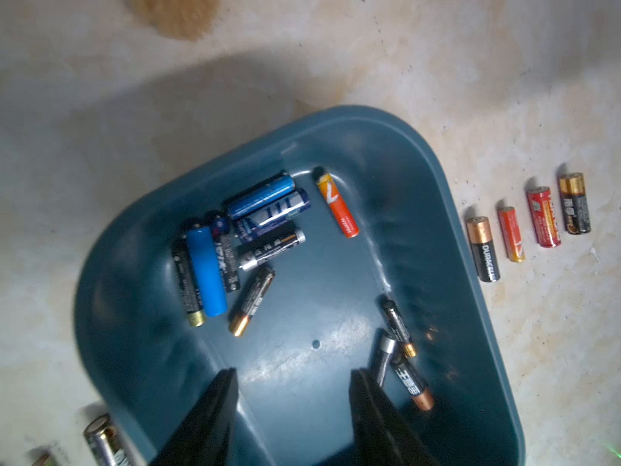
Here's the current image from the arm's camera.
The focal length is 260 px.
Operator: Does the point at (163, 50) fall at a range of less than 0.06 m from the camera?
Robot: No
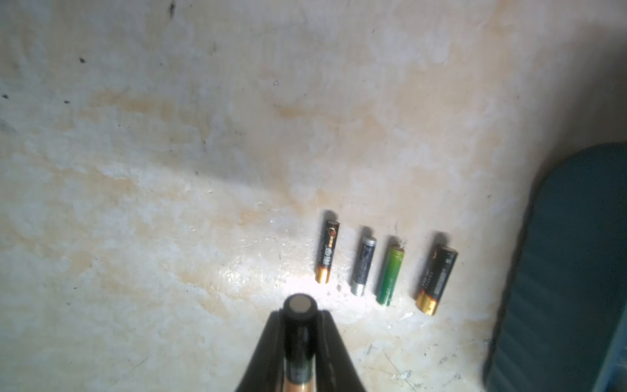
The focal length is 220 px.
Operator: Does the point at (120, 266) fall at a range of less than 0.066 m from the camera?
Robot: No
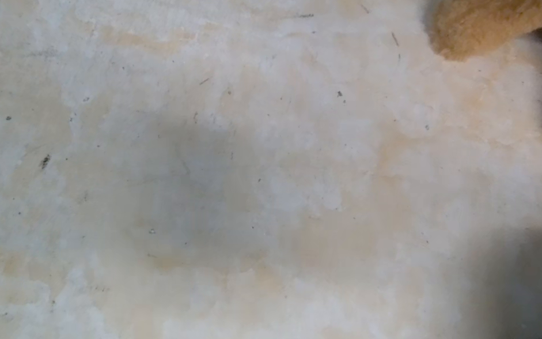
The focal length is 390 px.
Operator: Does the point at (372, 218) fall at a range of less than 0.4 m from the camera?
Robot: Yes
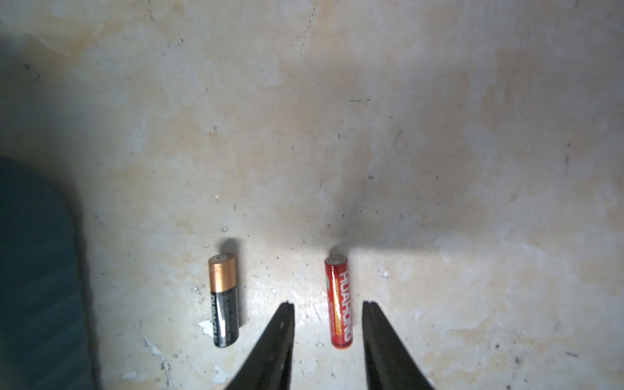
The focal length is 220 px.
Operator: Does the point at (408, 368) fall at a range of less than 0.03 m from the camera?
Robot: No
